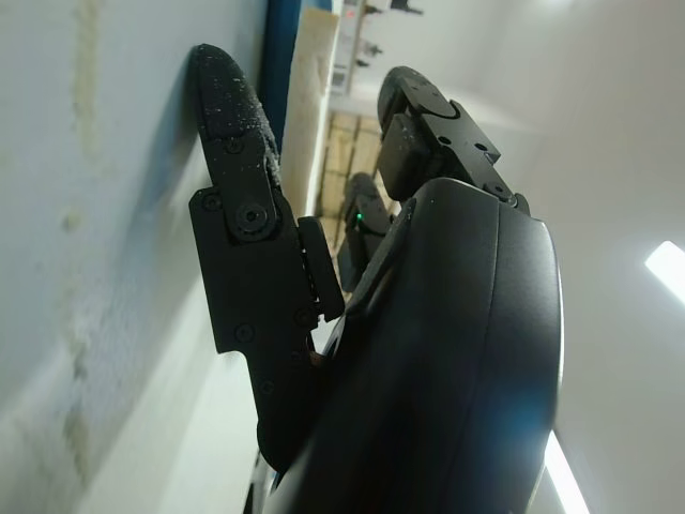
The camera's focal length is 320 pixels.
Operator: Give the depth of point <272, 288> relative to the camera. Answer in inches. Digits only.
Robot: 3.0
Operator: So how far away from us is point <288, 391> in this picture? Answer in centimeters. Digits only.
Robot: 7.1
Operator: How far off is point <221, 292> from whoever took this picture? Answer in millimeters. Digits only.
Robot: 74
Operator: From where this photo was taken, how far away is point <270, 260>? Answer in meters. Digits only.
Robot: 0.077
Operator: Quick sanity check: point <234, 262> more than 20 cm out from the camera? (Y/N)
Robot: N
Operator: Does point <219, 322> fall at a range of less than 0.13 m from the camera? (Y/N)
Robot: Y
